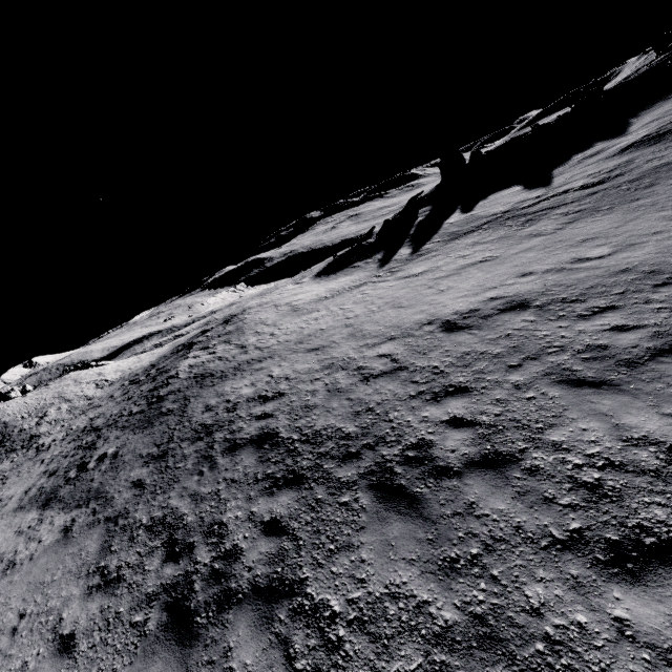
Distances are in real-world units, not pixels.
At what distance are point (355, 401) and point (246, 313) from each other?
58.2 ft

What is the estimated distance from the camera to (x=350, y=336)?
1329cm

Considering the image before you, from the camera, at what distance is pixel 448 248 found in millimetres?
20578

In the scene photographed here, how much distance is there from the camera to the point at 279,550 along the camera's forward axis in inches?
231

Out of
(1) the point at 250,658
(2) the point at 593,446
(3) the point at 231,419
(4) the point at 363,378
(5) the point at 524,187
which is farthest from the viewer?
(5) the point at 524,187

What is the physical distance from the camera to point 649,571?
3.70m

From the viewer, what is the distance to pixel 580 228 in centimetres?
1375

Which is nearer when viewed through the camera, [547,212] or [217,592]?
[217,592]

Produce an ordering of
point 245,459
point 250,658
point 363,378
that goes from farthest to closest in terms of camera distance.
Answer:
point 363,378 > point 245,459 > point 250,658

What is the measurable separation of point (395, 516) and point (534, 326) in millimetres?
6046

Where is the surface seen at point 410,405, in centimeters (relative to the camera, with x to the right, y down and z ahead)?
(172, 163, 783)

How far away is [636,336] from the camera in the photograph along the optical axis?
674 cm

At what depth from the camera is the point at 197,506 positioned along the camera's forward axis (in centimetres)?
780

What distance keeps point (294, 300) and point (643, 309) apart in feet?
62.5

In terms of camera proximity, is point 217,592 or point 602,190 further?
point 602,190

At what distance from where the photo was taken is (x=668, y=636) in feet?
10.7

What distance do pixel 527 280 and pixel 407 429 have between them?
7.44m

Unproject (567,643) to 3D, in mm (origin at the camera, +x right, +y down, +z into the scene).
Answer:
(2409, 3196, 3496)

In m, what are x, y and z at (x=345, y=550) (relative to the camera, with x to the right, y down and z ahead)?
(0.16, 3.43, 5.38)

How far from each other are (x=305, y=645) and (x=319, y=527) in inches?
64.8

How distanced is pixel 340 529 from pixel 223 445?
5.13 meters

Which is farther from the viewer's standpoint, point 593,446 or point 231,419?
point 231,419

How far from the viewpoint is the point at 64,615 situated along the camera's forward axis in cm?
661
